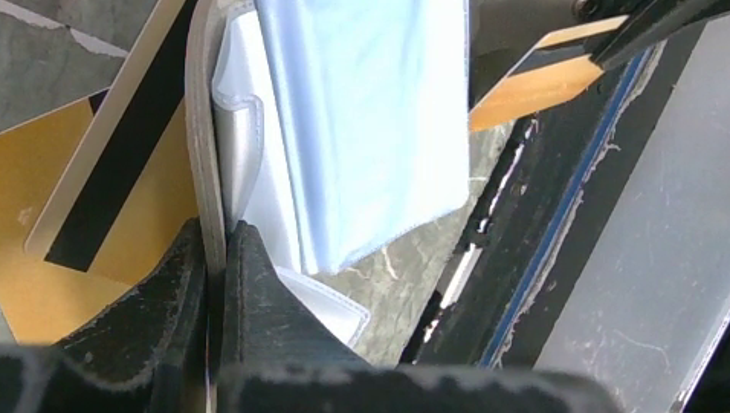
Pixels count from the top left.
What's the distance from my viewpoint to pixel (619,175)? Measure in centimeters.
roughly 37.0 centimeters
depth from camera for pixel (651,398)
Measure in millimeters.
roughly 624 millimeters
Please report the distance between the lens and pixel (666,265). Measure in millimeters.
roughly 497 millimeters
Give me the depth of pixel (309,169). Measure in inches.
roughly 6.8 inches
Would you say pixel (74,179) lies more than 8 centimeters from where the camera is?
yes
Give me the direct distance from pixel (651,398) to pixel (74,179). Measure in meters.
roughly 0.593 meters
